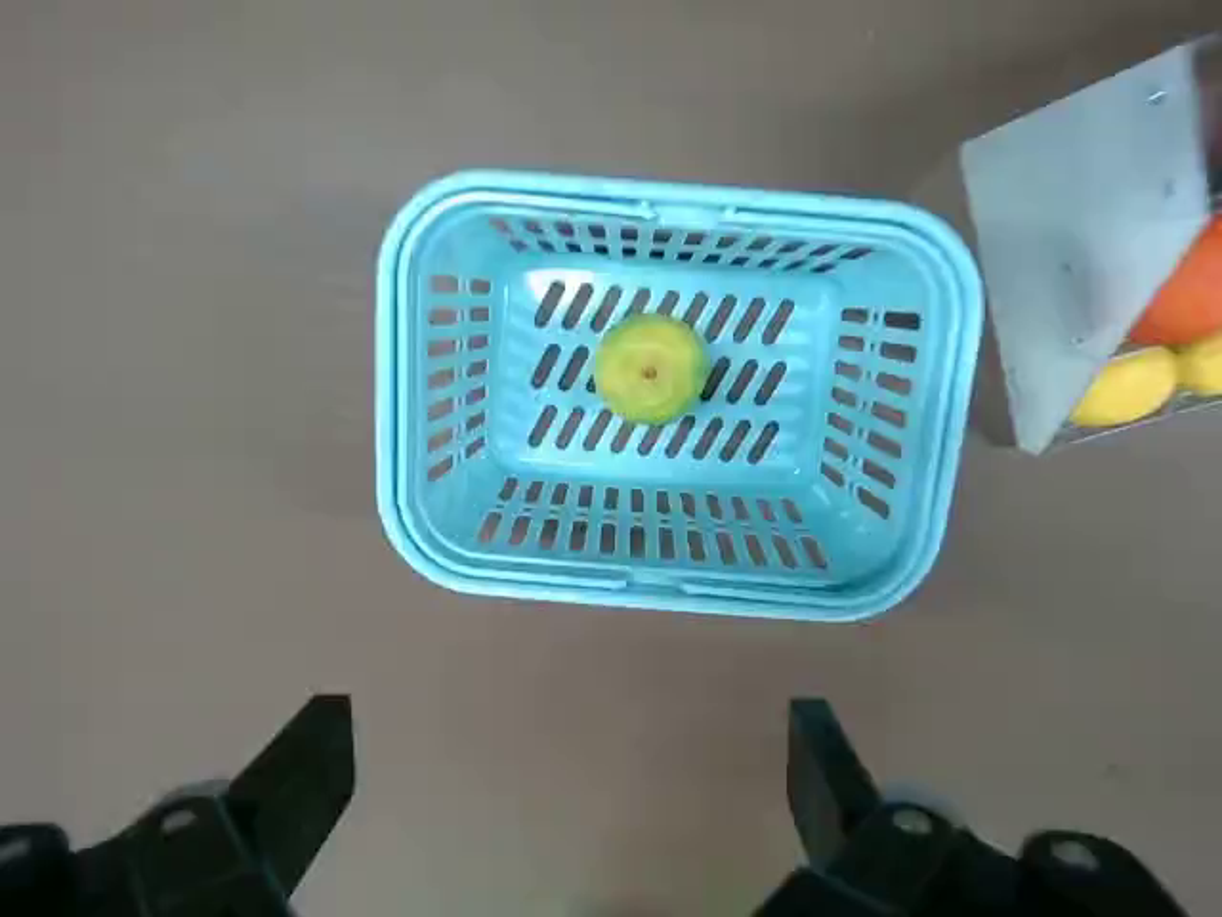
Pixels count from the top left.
(1) What's the actual width across the basket located at (667, 591)? Tell me briefly.
Solution: Looks like 32.2 cm.
(2) Find the depth of the basket located at (667, 591). Tell me briefly.
Solution: Depth: 43.3 cm.
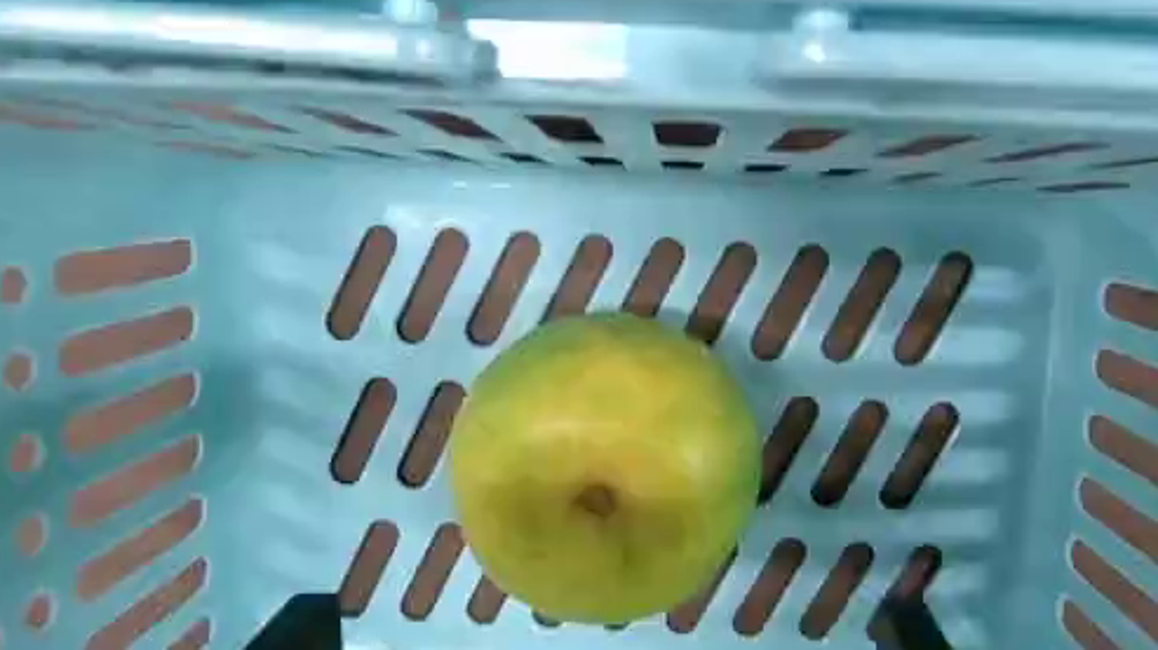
(3) What's the actual width across the green apple located at (609, 465)? Tell me briefly.
Solution: Looks like 7.9 cm.
(4) Find the depth of the green apple located at (609, 465). Tell me briefly.
Solution: Depth: 21.8 cm.
